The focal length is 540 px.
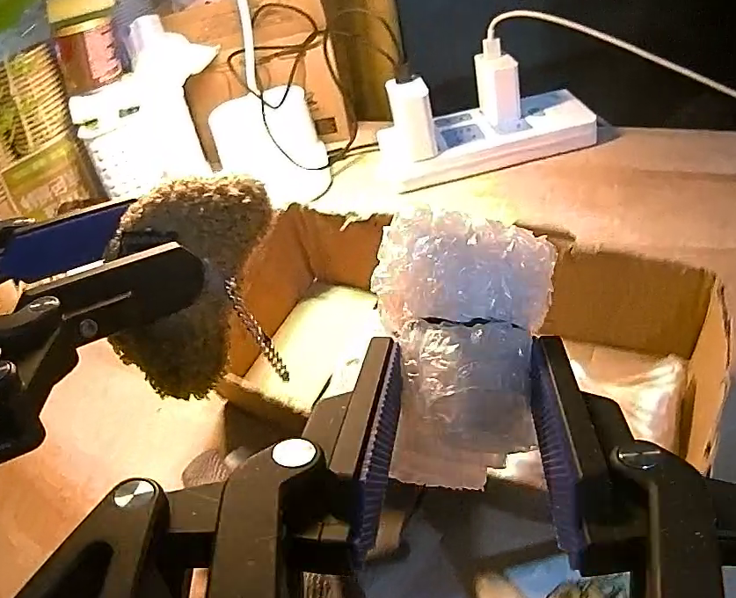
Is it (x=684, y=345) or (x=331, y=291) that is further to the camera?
(x=331, y=291)

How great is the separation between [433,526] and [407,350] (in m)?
0.164

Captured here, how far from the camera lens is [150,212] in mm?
164

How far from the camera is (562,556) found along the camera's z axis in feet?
0.653

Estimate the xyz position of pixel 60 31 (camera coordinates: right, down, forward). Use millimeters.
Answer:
(-266, -202, 356)

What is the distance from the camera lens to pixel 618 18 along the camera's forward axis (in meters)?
0.742

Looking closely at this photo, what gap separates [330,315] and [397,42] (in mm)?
342

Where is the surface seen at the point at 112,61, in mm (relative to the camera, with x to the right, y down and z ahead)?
(-229, -190, 398)

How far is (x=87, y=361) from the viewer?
1.253ft

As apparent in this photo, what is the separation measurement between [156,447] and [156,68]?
30.2 cm

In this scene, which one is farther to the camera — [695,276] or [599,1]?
[599,1]

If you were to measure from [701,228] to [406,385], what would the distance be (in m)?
0.322

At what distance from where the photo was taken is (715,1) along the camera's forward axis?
69.7 cm

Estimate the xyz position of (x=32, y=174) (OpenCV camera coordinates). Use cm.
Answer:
(-31.0, -9.5, 41.4)

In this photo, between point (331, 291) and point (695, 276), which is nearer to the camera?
point (695, 276)

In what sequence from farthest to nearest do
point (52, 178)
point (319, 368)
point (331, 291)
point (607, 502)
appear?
point (52, 178) > point (331, 291) > point (319, 368) > point (607, 502)

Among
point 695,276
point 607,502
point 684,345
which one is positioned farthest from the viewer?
point 684,345

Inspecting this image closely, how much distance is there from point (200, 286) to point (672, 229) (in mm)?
327

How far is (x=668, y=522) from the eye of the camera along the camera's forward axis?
2.41 inches

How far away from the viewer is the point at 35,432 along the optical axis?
4.08 inches

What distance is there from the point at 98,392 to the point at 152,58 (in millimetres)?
272

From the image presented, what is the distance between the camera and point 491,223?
13.1cm

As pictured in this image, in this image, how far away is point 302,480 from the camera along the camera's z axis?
0.268 ft
